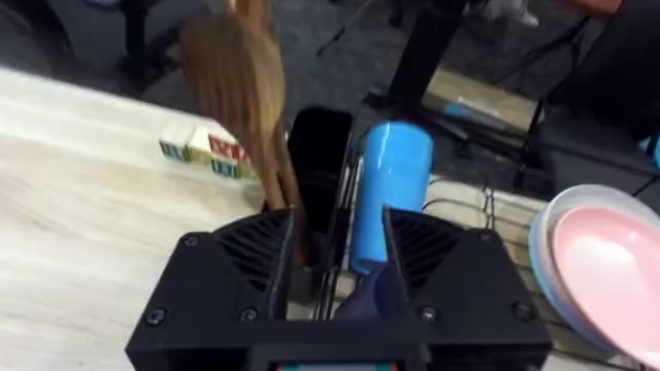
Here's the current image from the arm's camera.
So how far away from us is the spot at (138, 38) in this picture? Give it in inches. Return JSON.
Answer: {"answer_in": 36.0}
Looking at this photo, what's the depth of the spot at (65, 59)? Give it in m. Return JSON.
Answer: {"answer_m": 0.871}
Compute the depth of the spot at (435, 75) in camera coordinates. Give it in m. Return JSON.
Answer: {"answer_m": 1.795}
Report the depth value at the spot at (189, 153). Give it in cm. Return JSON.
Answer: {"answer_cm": 42.4}
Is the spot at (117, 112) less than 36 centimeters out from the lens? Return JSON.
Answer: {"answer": false}
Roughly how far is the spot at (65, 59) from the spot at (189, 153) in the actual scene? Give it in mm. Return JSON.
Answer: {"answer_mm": 687}
